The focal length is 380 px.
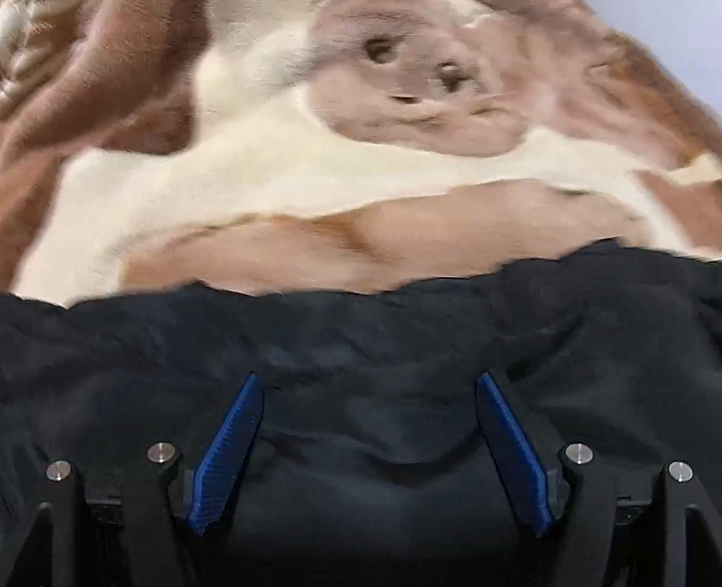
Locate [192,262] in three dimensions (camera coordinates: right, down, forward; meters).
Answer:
(-0.095, -0.017, 0.202)

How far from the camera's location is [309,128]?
0.289 m

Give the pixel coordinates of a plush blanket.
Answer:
(260, 160)

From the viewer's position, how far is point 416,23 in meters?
0.309

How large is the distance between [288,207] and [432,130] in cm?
14.0

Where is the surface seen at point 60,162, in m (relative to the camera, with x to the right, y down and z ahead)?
(-0.259, -0.108, 0.239)

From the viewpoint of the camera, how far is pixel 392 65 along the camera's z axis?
32.2 cm

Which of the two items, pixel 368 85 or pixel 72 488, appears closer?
pixel 72 488

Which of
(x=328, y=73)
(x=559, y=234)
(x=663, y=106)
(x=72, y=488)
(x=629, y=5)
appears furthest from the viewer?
(x=629, y=5)

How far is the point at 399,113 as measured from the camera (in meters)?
0.292

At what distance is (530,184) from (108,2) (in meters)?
0.415

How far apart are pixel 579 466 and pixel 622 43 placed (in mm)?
675

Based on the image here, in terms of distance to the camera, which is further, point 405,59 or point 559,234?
point 405,59

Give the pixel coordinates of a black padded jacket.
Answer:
(371, 383)

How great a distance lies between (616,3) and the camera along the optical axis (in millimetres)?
899

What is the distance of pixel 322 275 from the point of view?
0.199 meters

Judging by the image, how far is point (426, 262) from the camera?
20.5 centimetres

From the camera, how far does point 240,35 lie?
0.934 ft

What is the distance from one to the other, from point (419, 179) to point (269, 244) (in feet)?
0.382
